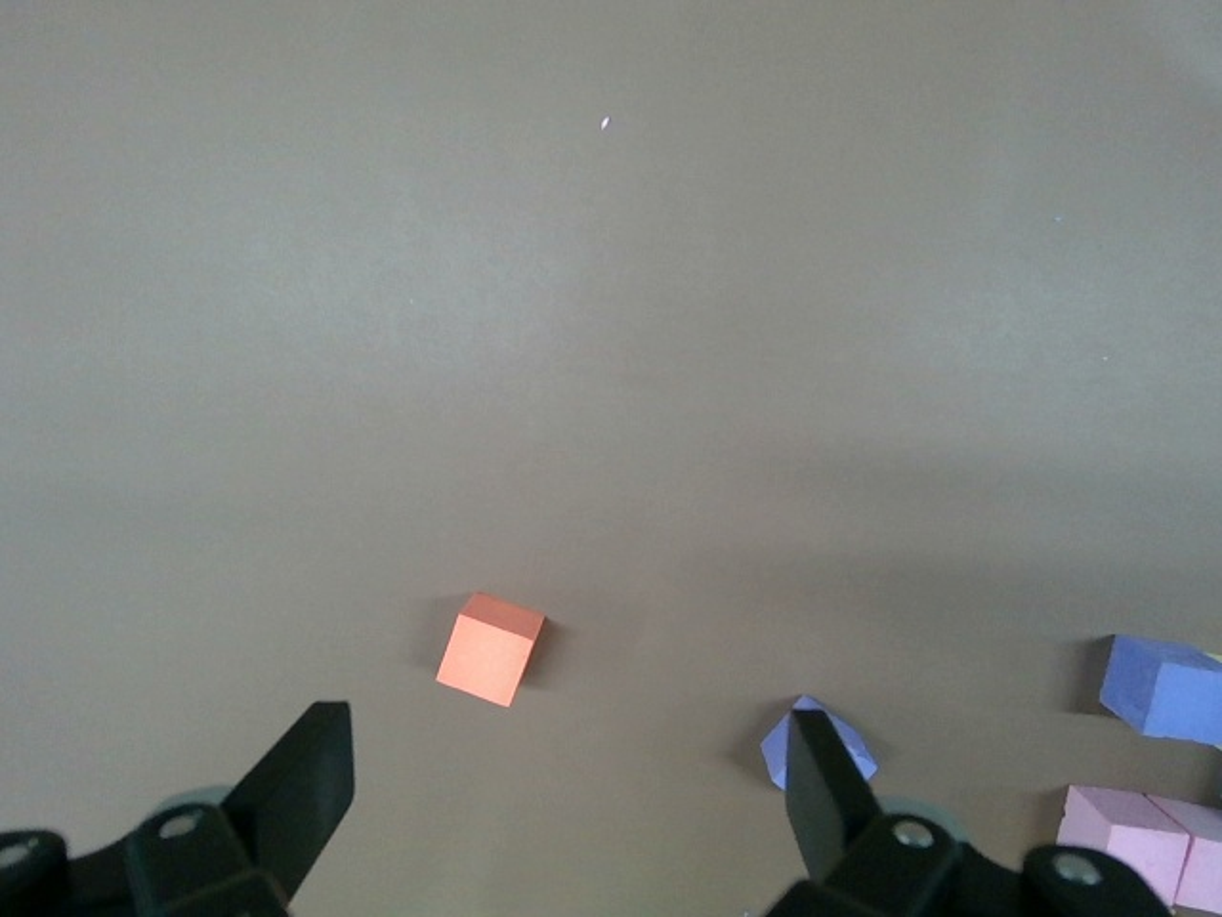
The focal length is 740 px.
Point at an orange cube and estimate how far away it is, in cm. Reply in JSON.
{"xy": [493, 635], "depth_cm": 57.5}
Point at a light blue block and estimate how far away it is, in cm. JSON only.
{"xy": [1159, 686], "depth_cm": 55.3}
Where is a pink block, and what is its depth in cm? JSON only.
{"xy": [1117, 822], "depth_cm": 58.2}
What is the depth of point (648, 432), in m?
0.604
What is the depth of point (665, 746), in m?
0.642
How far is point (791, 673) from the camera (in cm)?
62.8
